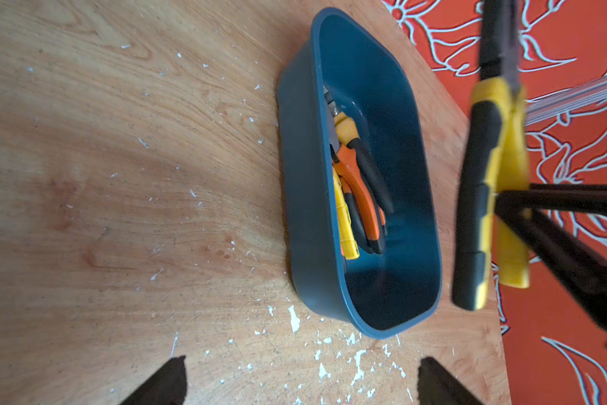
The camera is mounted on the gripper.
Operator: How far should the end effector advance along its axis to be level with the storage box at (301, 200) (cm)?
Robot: 12.5
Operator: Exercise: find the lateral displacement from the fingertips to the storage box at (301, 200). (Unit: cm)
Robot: 0.3 to the right
